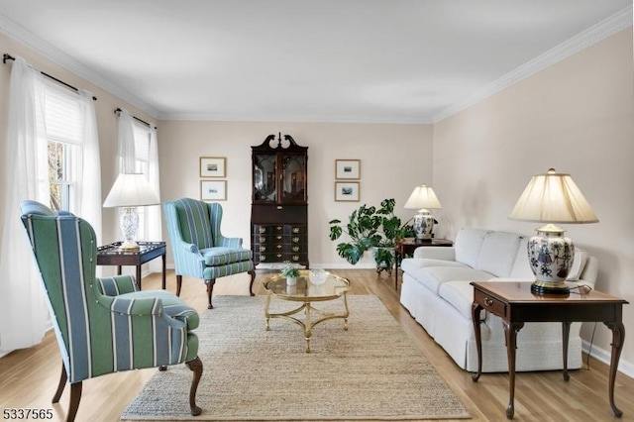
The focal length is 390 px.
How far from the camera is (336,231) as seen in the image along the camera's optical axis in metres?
6.05

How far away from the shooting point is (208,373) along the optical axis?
8.75 ft

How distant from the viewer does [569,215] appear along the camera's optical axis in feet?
7.13

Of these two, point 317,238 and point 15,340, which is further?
point 317,238

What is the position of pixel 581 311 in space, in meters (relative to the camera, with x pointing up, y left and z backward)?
(-0.57, -1.49, -2.19)

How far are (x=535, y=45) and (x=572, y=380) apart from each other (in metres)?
2.66

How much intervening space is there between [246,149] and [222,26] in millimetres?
3394

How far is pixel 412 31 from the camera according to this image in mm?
3057

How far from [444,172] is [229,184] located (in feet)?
11.2

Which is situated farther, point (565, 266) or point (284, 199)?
point (284, 199)

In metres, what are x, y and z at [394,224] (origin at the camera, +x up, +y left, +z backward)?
(-0.20, -1.15, -5.76)

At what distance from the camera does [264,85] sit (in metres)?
4.58

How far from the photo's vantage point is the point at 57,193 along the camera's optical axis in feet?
12.4

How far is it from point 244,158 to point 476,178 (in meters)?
3.54

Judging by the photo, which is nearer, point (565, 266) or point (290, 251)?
point (565, 266)

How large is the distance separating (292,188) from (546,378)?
420cm

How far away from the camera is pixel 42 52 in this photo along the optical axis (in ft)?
11.1

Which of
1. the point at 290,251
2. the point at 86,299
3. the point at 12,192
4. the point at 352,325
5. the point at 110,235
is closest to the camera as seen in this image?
the point at 86,299

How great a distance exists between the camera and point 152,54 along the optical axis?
3611 millimetres

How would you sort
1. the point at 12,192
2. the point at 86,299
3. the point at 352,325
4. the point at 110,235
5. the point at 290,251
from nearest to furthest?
1. the point at 86,299
2. the point at 12,192
3. the point at 352,325
4. the point at 110,235
5. the point at 290,251

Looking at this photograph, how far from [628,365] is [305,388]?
2.25 m

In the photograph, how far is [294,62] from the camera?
3.80 m

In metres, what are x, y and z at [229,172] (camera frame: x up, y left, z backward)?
(0.62, 1.43, -6.33)
